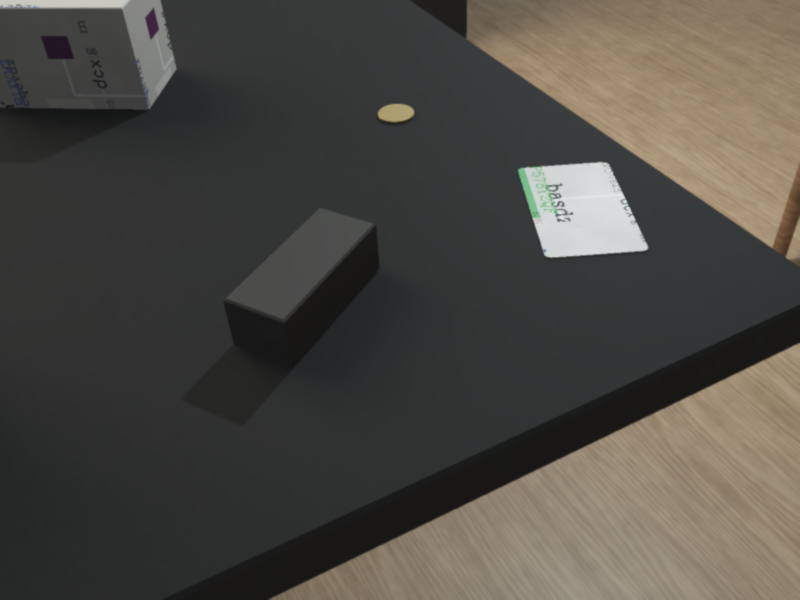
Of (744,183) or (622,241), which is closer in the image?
(622,241)

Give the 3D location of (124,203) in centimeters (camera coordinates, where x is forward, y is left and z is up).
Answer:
(48.6, 16.1, 5.6)

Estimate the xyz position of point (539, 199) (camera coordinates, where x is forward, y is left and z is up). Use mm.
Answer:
(470, -79, 57)

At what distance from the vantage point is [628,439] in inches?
51.34

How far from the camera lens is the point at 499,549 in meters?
1.17

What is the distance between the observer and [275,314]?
36.3 cm

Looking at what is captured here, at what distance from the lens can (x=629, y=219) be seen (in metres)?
0.45

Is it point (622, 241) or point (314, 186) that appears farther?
point (314, 186)

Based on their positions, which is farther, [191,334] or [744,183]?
[744,183]

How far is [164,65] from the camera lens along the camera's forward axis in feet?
1.95

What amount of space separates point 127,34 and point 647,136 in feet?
5.42

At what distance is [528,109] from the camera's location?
550mm

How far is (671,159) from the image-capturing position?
1.90 metres

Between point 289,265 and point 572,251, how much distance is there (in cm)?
14.8

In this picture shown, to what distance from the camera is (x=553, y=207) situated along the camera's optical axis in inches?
18.25

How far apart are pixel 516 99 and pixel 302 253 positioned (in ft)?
0.77

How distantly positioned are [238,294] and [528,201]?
181 millimetres
